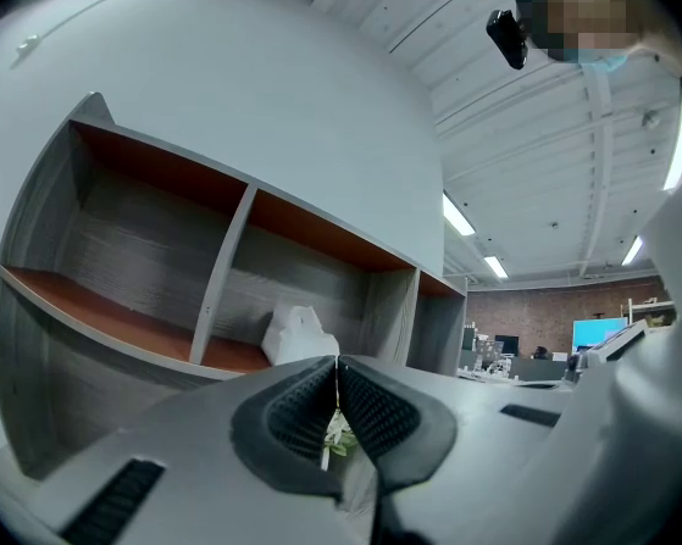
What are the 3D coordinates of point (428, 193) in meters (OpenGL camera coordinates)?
(0.345, 0.309, -0.650)

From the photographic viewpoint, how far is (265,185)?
0.629 feet

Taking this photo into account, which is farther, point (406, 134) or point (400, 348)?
point (406, 134)

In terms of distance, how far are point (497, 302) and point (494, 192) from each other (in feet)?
11.358

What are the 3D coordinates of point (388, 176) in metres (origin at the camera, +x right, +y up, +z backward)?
(0.147, 0.294, -0.515)

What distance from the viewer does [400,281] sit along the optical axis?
14.09 inches

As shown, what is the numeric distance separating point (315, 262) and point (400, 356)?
239mm

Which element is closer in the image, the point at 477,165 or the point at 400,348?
the point at 400,348

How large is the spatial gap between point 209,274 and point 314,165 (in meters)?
0.312

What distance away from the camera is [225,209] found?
0.817ft

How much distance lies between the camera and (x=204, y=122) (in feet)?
0.800

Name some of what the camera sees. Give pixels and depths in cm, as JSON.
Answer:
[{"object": "white bag", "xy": [299, 334], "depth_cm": 22.4}]

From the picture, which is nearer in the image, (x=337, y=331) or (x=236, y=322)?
(x=236, y=322)

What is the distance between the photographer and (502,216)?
2153 millimetres

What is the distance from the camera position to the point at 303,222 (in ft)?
0.839

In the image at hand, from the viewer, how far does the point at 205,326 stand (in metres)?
0.151

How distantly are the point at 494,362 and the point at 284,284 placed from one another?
2775 mm

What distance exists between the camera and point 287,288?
1.086ft
